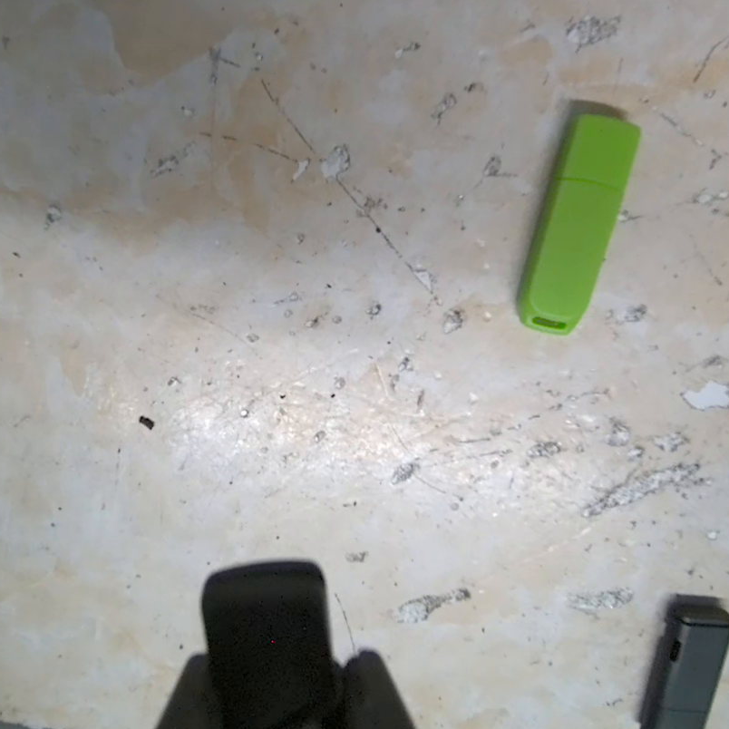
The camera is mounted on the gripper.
(1) Give me the direct distance from the dark drive at <698, 625> to the green flash drive at <596, 160>. Reply in plain English.
Solution: The vector from the dark drive at <698, 625> to the green flash drive at <596, 160> has a length of 15.4 cm.
(2) Which of the dark drive at <698, 625> and the green flash drive at <596, 160> is the camera farther from? Reply in plain English.
Solution: Given the dark drive at <698, 625> and the green flash drive at <596, 160>, the farther one from the lens is the dark drive.
(3) Teleop here, how wide is the green flash drive at <596, 160> so I can set the jaws? Reply in plain English.
Solution: A gripper closing on the green flash drive at <596, 160> needs an opening of about 2.1 cm.
